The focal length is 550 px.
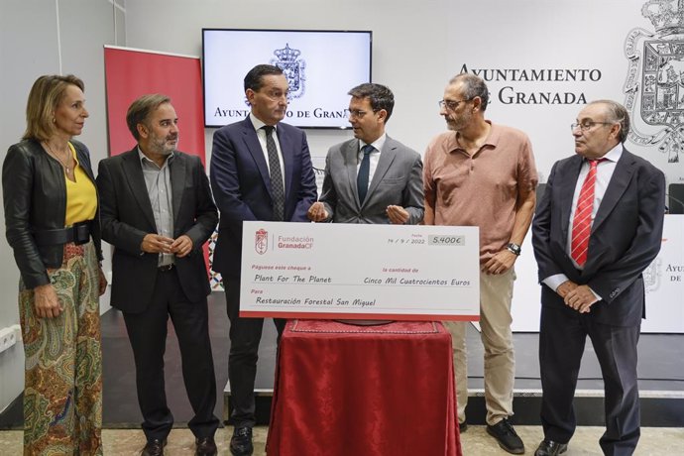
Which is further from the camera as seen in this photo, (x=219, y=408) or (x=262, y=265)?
(x=219, y=408)

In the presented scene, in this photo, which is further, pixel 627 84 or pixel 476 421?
pixel 627 84

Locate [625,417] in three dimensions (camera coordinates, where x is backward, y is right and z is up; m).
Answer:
(-2.32, 1.19, -0.80)

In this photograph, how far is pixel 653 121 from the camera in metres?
5.07

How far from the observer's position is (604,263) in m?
2.24

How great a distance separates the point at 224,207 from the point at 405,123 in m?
3.12

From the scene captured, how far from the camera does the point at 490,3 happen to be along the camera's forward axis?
16.2ft

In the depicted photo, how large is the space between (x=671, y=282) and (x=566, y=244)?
80.9 inches

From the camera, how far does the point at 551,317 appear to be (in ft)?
8.07

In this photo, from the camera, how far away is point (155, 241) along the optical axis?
2.23 meters

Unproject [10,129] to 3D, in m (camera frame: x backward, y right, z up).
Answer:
(-2.96, -1.78, 0.53)

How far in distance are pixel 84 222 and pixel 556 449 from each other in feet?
7.49

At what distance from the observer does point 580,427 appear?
283 centimetres

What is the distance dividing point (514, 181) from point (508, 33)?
2.98m

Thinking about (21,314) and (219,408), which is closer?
(21,314)

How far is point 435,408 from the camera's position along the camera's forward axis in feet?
5.98

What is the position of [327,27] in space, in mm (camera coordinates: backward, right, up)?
(-4992, -130, 1817)

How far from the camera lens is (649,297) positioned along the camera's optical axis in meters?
3.87

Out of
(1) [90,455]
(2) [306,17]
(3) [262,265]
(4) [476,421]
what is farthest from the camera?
(2) [306,17]

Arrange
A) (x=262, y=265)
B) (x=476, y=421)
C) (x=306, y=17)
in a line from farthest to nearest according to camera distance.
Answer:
(x=306, y=17) → (x=476, y=421) → (x=262, y=265)

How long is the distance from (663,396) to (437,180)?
5.35ft

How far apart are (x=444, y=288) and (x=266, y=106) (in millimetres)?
1123

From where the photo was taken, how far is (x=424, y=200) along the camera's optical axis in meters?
2.66
